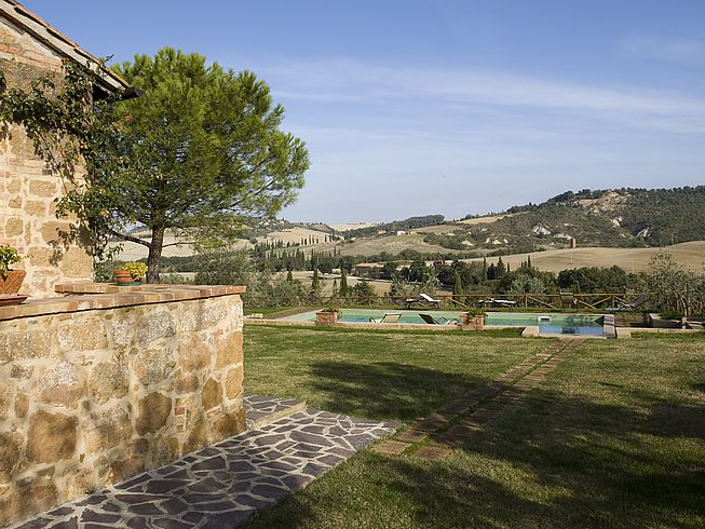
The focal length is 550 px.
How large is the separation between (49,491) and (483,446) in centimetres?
428

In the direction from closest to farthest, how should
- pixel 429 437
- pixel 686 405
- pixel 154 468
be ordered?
pixel 154 468
pixel 429 437
pixel 686 405

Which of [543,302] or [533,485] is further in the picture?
[543,302]

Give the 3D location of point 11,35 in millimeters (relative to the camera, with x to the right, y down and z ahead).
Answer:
(-3763, -2529, 5910)

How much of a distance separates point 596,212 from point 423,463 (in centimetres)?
7611

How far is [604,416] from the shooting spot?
24.3 ft

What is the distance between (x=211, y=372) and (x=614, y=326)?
14084 millimetres

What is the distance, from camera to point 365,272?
1952 inches

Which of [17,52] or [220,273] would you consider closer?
[17,52]

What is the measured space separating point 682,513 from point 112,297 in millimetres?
5047

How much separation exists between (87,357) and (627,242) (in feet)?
212

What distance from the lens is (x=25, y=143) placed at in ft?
19.7

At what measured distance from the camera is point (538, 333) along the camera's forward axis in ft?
52.7

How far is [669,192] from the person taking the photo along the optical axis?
75208 mm

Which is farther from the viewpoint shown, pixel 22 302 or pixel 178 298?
pixel 178 298

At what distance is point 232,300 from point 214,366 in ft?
2.55

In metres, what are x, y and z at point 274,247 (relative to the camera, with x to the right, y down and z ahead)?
(-10.87, -2.33, 76.18)

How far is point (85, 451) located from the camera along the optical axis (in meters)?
4.66

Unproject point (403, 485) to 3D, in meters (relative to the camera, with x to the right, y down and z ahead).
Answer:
(0.45, 1.99, 5.00)

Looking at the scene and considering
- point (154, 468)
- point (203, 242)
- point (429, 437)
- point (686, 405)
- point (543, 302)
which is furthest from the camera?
point (543, 302)

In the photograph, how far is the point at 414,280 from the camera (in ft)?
130

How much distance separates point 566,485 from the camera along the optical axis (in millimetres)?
5054

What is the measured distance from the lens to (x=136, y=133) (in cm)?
1396
